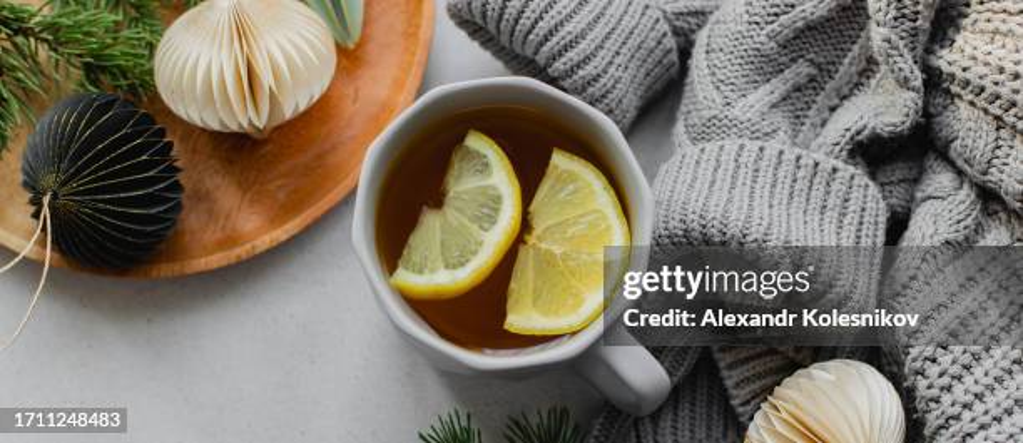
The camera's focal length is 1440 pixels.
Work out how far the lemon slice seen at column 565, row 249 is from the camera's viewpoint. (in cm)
43.6

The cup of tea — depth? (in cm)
43.4

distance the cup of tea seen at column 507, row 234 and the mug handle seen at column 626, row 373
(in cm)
5.5

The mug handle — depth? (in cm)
42.5

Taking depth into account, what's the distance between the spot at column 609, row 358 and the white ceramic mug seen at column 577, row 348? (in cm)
1.8

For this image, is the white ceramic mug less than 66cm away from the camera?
yes

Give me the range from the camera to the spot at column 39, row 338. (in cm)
50.5

